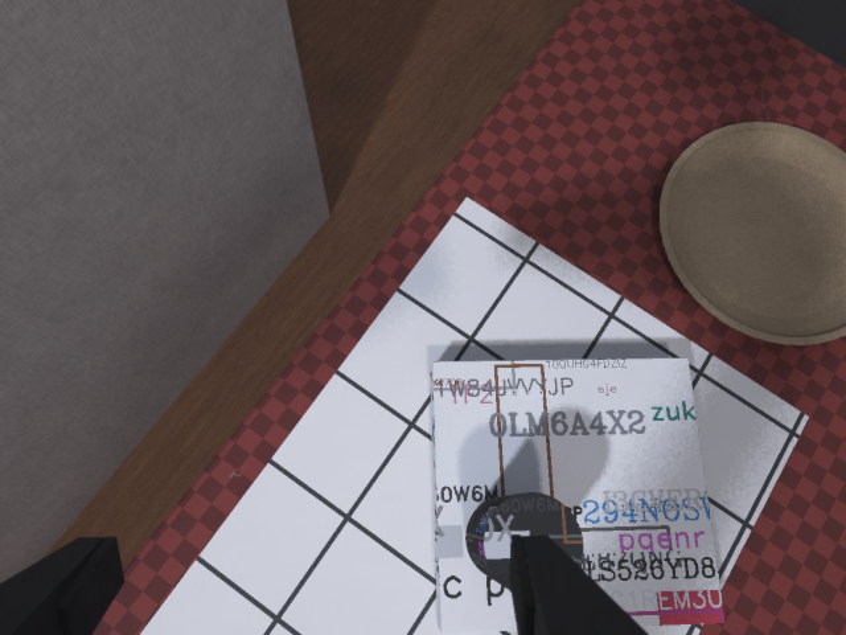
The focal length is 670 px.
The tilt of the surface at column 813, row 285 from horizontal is 0°.
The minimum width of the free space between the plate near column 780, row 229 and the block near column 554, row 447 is 3.5cm.
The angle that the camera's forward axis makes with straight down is 17°.
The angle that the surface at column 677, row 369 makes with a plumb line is 90°.
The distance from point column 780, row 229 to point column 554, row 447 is 19.4cm.
